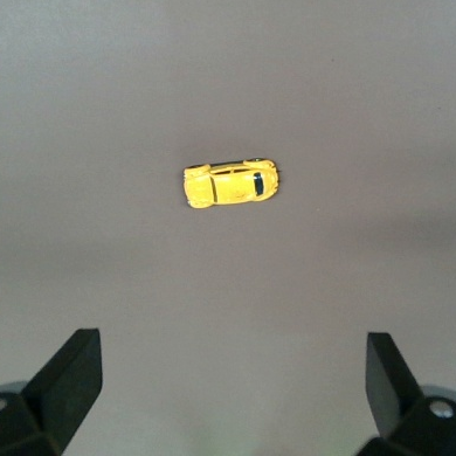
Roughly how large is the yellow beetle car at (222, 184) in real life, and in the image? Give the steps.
Actual size ≈ 10.8 cm
Edge pixels: (183, 189), (278, 177)
Size in pixels = √((278 − 183)² + (189 − 177)²) = 96 px
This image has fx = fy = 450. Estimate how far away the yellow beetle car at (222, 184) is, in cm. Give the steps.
Distance from the camera = focal length × actual size / size in pixels = 450 × 10.8 / 96 = 50.6 cm
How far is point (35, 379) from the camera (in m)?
0.118
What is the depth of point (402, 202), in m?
0.526
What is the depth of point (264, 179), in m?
0.500
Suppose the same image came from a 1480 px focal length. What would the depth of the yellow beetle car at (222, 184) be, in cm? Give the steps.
Distance from the camera = focal length × actual size / size in pixels = 1480 × 10.8 / 96 = 166.5 cm
